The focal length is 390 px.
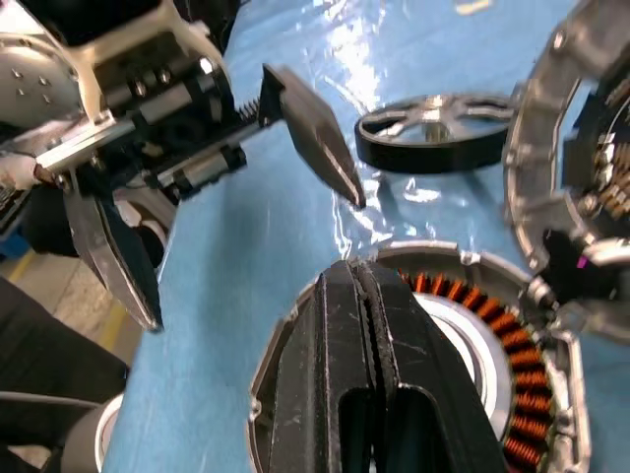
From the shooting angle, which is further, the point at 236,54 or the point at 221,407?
the point at 236,54

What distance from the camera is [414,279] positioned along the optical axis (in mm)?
138

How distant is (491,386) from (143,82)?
0.156m

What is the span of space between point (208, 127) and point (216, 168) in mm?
18

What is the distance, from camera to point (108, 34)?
0.442 ft

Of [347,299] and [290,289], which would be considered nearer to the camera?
[347,299]

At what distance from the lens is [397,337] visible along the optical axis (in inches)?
2.57

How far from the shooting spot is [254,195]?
258 mm

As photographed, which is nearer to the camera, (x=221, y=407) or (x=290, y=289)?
(x=221, y=407)

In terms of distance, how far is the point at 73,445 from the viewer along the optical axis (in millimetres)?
284

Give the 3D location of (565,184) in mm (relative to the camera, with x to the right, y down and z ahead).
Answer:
(69, -15, 105)

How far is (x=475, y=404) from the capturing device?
0.192 feet

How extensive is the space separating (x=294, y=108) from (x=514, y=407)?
0.120 metres

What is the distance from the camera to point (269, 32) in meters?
0.525

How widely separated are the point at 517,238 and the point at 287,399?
0.289 feet

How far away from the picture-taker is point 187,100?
0.499 feet

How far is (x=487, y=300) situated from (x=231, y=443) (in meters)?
0.105

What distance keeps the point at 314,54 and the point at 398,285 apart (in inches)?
14.82

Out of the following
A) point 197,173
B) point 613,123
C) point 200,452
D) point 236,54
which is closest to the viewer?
point 613,123

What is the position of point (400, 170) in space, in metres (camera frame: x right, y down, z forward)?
(0.041, -0.032, 0.180)

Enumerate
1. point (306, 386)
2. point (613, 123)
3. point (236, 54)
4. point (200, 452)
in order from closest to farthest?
point (306, 386) < point (613, 123) < point (200, 452) < point (236, 54)

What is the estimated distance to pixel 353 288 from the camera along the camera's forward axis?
0.080m

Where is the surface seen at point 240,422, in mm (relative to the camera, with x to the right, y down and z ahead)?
(-27, 70, 150)
